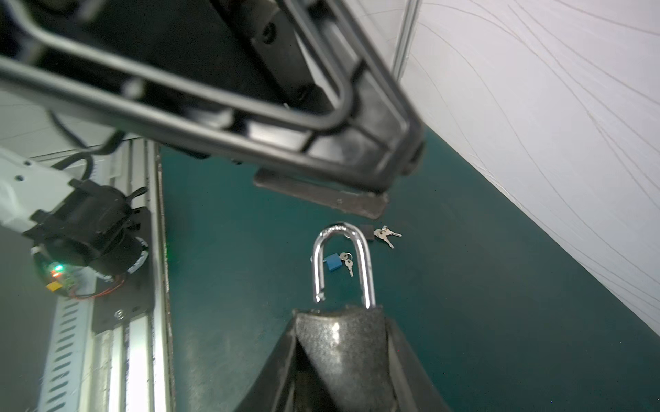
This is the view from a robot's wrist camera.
distance from the spot at pixel (536, 391) to the padlock at (343, 342) - 440 mm
the spot at pixel (437, 337) or the padlock at (343, 342) nearer camera - the padlock at (343, 342)
closer: the spot at pixel (471, 123) or the spot at pixel (176, 277) - the spot at pixel (176, 277)
z offset the spot at pixel (536, 391) from the spot at pixel (351, 336) - 260 mm
the spot at pixel (213, 223) z-depth - 446 mm
Distance (the spot at pixel (176, 277), the spot at pixel (243, 311)) - 129 mm
